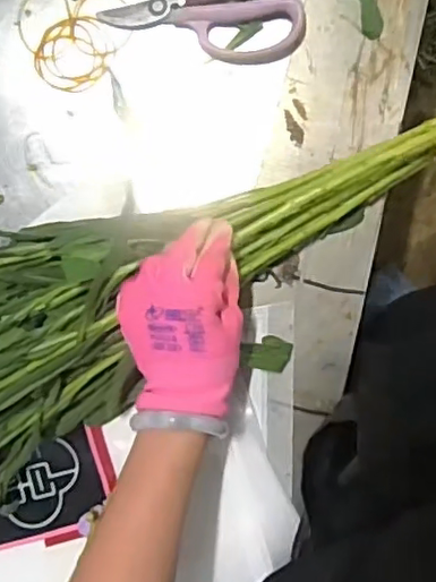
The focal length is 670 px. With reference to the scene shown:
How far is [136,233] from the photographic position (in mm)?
490

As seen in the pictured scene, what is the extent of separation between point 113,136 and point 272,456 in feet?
0.93

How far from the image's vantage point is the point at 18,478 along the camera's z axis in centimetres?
54.6

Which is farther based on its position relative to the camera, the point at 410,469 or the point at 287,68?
the point at 287,68

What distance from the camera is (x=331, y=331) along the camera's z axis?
532 millimetres

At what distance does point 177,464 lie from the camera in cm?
44.2

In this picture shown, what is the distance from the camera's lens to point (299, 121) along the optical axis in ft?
1.68

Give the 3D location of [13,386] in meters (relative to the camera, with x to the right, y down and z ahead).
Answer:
(-0.147, 0.067, 0.486)

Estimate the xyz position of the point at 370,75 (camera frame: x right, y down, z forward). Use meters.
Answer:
(0.119, -0.168, 0.505)

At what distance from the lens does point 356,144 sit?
1.678 ft

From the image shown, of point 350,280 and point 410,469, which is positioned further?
point 350,280

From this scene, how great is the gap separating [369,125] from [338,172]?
0.06m

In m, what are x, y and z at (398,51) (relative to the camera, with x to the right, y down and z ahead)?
(0.140, -0.187, 0.505)

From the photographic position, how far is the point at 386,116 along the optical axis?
0.51 m

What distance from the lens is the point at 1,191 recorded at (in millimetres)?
539

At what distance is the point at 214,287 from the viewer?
446mm

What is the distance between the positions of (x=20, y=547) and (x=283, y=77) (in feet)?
1.42

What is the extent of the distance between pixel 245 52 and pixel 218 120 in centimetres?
5.7

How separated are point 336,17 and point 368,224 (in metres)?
0.16

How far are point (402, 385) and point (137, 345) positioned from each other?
0.20 meters
